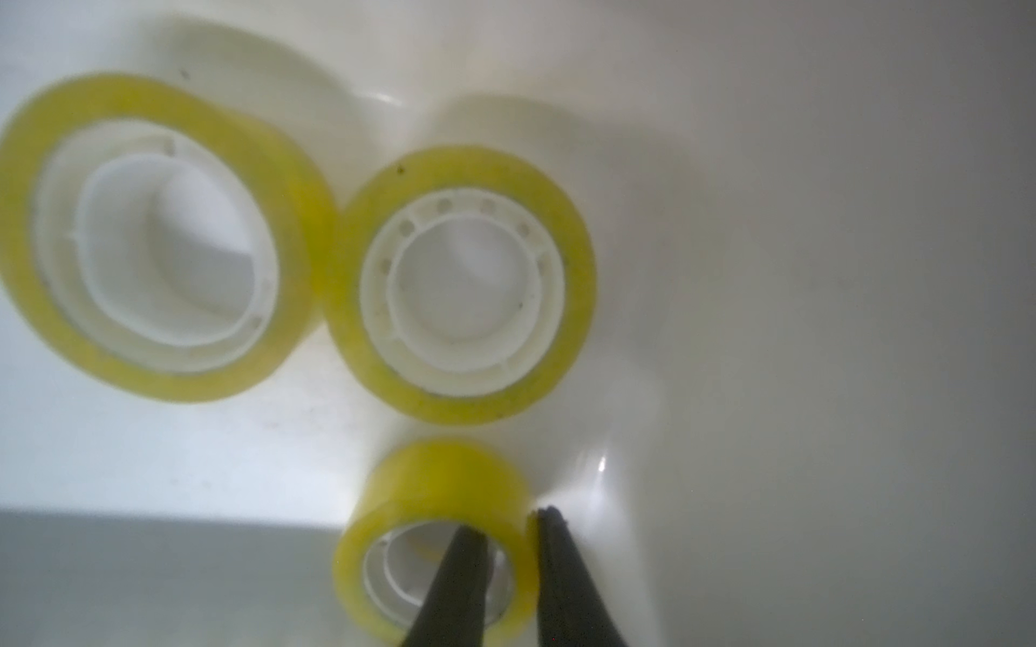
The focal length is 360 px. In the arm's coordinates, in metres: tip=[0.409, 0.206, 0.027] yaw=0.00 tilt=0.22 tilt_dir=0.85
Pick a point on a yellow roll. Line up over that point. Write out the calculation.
Yellow roll: at (91, 133)
Going straight down, the gripper lands at: (511, 525)
Gap right in the picture ≈ -0.061 m
Gap up in the picture ≈ 0.085 m
Picture right, in the arm's axes = (cos(yaw), sin(yaw)) = (cos(0.00), sin(0.00)) = (1.000, 0.000)
Picture up, in the arm's axes = (-sin(yaw), cos(yaw)) = (0.000, 1.000)
Move = gap right * picture right + gap up * picture up = -0.061 * (1.000, 0.000) + 0.085 * (0.000, 1.000) = (-0.061, 0.085) m
Target = tip + move = (0.409, 0.206) + (-0.061, 0.085) = (0.348, 0.291) m
Distance to move = sqrt((-0.061)^2 + 0.085^2) = 0.105 m
Lined up already (within 0.02 m)? 0.105 >= 0.02, so no
